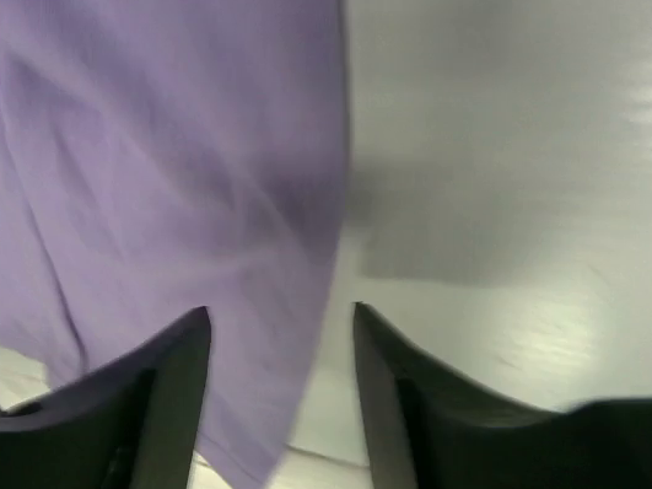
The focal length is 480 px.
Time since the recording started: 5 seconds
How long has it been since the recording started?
5 seconds
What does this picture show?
A close, blurry view of a purple cloth lying on a pale, shiny surface, with two dark gripper fingers at the bottom edge.
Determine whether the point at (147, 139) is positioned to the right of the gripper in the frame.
no
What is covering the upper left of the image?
A piece of fabric
